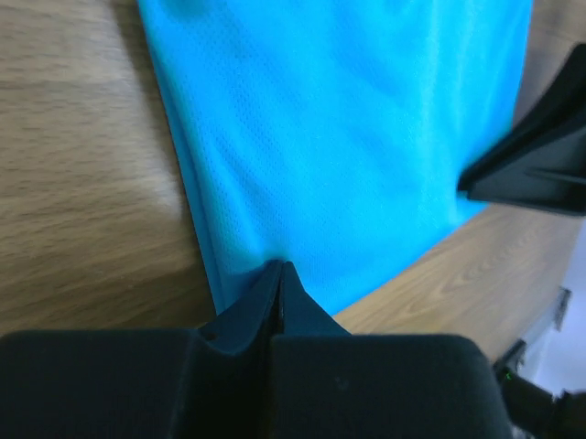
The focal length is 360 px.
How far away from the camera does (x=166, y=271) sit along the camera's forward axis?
0.122 metres

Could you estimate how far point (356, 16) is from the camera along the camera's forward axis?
137 mm

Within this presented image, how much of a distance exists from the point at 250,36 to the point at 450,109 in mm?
138

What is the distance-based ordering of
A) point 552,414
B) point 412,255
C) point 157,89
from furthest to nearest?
point 552,414
point 412,255
point 157,89

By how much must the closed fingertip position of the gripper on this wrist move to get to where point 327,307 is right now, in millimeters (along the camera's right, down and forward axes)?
(22, 26, 32)

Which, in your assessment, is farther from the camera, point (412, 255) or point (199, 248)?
point (412, 255)

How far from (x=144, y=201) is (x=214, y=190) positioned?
2.2 centimetres

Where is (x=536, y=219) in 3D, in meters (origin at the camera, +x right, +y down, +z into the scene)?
(0.276, -0.005, 0.408)

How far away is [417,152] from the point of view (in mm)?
192

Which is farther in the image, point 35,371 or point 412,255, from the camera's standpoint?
point 412,255

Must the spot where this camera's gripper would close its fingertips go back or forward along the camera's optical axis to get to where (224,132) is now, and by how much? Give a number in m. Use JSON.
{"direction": "back", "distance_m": 0.033}

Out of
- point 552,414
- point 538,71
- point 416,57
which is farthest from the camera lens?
point 552,414

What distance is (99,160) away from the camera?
9.9cm

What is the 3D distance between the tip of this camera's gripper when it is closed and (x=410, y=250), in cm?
10.3

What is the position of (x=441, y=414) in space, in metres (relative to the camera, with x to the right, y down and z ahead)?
(0.012, 0.015, 0.029)

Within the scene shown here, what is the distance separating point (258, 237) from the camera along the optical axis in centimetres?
13.8

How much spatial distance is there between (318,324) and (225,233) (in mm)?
57

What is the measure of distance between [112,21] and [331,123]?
0.085 m

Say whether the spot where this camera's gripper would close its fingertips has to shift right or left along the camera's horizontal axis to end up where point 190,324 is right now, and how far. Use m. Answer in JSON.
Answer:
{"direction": "left", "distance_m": 0.034}

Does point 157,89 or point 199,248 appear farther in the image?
point 199,248

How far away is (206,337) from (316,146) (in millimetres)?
95

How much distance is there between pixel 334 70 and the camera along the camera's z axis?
0.140 meters

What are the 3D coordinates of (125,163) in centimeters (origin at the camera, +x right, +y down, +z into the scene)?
(-4.9, -1.8, 10.3)

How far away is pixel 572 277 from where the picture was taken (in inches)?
26.47

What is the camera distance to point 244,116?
0.120 metres

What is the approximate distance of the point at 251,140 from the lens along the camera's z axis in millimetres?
124

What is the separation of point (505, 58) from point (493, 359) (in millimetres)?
410
